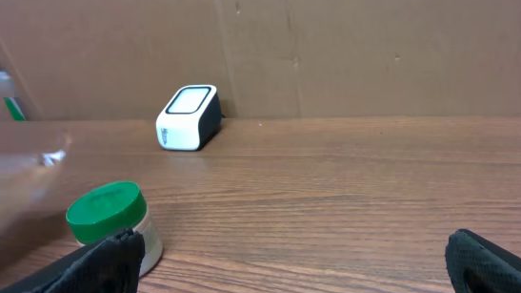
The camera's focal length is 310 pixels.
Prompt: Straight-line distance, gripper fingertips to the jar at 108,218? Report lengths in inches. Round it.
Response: 10 inches.

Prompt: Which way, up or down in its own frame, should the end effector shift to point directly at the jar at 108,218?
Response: Down.

